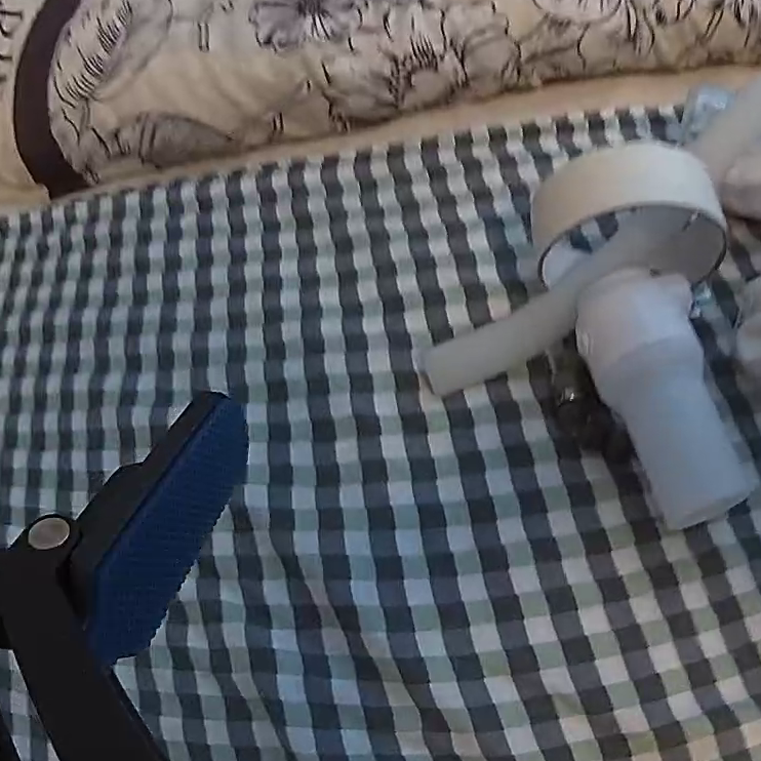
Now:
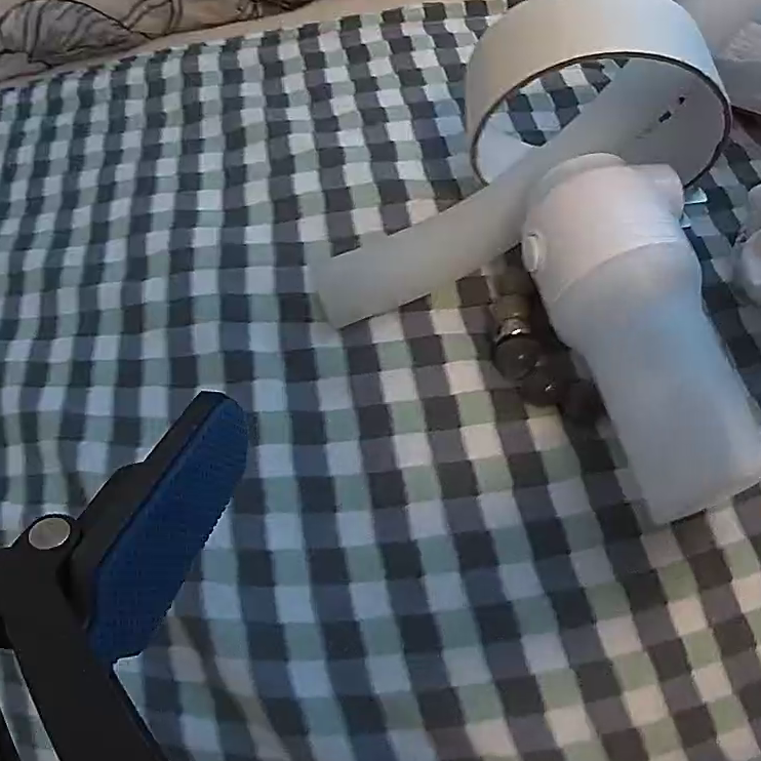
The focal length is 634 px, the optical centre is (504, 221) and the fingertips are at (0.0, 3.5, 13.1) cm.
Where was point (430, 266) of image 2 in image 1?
[509, 350]
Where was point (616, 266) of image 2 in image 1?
[642, 352]
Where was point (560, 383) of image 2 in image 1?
[603, 432]
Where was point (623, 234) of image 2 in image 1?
[647, 329]
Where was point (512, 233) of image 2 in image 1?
[568, 325]
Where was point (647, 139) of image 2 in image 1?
[666, 255]
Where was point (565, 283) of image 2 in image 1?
[606, 363]
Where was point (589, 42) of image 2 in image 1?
[625, 194]
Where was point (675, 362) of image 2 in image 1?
[682, 419]
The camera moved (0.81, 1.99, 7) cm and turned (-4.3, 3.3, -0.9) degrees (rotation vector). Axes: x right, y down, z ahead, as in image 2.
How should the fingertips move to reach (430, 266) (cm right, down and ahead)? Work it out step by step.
Same point in image 1: (509, 350)
Lens distortion: small
Corrected for the turn = (509, 350) rotated by (4.3, -3.3, 0.9) degrees = (471, 301)
Parallax in x = 471 − 430 = 41 px
Pixels from centre = 471 − 504 = -33 px
Depth = (focal length × move right − pixels from centre × move ahead) / parallax = (634 × 0.81 − (-33) × 7) / 41 = (513.54 − (-231)) / 41 = 744.54 / 41 = 18.2 cm
Right of the camera = (x − centre x) × depth / focal length = (430 − 504) × 18.2 / 634 = -2.1 cm
Down from the camera = (y − centre y) × depth / focal length = (266 − 221) × 18.2 / 634 = 1.3 cm
Offset = (right, down, depth) − fingertips = (-2.1, 1.3, 18.2) − (0.0, 3.5, 13.1) = (-2.1, -2.2, 5.1) cm
Would the fingertips close on that exact spot? no
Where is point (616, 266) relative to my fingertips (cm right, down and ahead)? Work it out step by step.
Same point in image 1: (642, 352)
Lens distortion: too large to triangulate
Estimated depth ≈ 15.2 cm
Right of the camera = (x − centre x) × depth / focal length = (616 − 504) × 15.2 / 634 = 2.7 cm
Down from the camera = (y − centre y) × depth / focal length = (266 − 221) × 15.2 / 634 = 1.1 cm
Offset = (right, down, depth) − fingertips = (2.7, 1.1, 15.2) − (0.0, 3.5, 13.1) = (2.7, -2.4, 2.1) cm
Would the fingertips close on that exact spot? no
